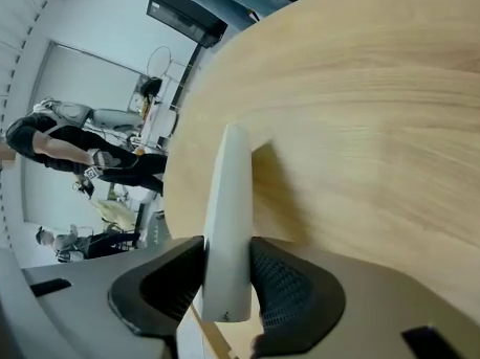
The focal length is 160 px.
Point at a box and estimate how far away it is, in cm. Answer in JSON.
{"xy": [228, 195], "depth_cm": 10.9}
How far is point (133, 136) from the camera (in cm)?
253.4
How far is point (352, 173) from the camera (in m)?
0.096
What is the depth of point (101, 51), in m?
1.795
